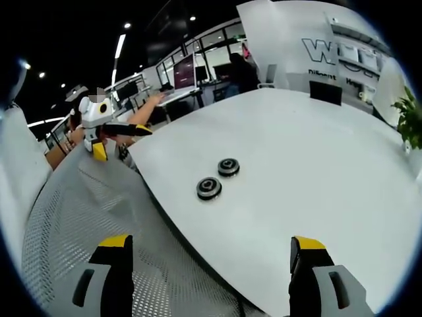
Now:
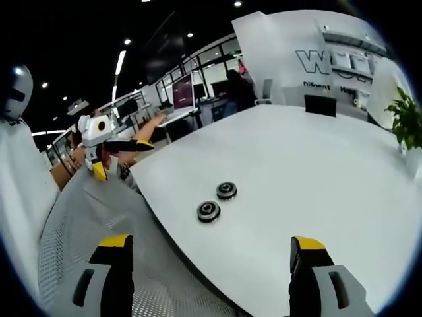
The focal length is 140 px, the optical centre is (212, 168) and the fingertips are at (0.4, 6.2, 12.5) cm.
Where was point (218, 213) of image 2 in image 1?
[219, 190]
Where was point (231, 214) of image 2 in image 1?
[233, 193]
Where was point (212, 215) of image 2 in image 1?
[213, 192]
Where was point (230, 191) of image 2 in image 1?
[232, 168]
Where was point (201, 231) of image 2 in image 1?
[201, 209]
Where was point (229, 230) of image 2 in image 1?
[230, 209]
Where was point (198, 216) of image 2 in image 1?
[198, 193]
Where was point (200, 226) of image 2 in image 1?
[199, 204]
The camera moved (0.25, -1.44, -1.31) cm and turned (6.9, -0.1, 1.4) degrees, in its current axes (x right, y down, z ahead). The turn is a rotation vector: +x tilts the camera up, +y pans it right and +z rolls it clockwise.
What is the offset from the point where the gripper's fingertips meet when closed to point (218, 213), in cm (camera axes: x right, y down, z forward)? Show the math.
In image 1: (219, 190)
Lens distortion: small
With the camera's turn undone = (219, 190) rotated by (-6.9, 0.1, -1.4) degrees = (220, 208)
Shift in y = 208 − 213 = -5 px, too small to triangulate
Depth ≈ 24.3 cm
Right of the camera ≈ 1.1 cm
Down from the camera ≈ 8.1 cm
From the fingertips = (right, down, depth) − fingertips = (1.1, 8.1, 24.3) − (0.4, 6.2, 12.5) = (0.7, 1.9, 11.8) cm
Is that point where the fingertips would close? no
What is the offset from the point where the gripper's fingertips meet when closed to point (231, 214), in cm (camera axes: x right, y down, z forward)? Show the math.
In image 1: (233, 193)
Lens distortion: small
With the camera's turn undone = (233, 193) rotated by (-6.9, 0.1, -1.4) degrees = (235, 210)
Shift in x = 235 − 231 = 4 px, too small to triangulate
Depth ≈ 24.6 cm
Right of the camera ≈ 3.6 cm
Down from the camera ≈ 8.6 cm
From the fingertips = (right, down, depth) − fingertips = (3.6, 8.6, 24.6) − (0.4, 6.2, 12.5) = (3.2, 2.4, 12.1) cm
Is that point where the fingertips would close? no
